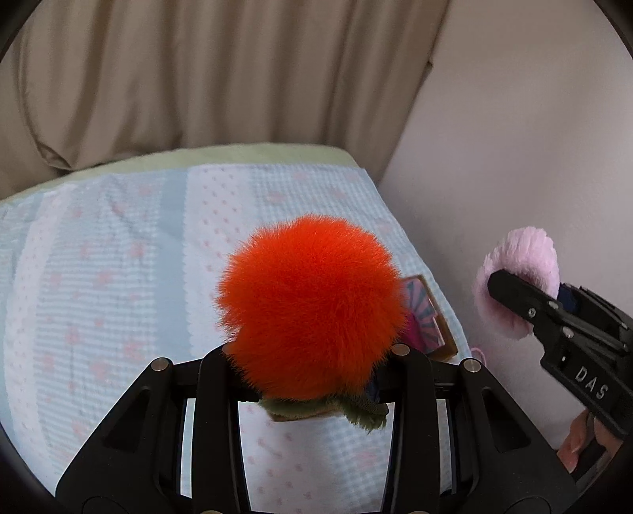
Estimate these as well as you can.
point (453, 70) z distance from camera - 522 millimeters
3D distance between point (179, 250) and point (412, 256) - 559 millimeters
farther target (point (486, 233), point (257, 313)) - point (486, 233)
camera range to point (440, 229) - 705 millimeters
Euclidean distance point (440, 229) to point (257, 313) - 763 millimeters
sensor-to-point (412, 256) distance - 598 millimeters
point (340, 443) range from camera - 302 millimeters
distance from camera to point (179, 250) - 468 millimeters
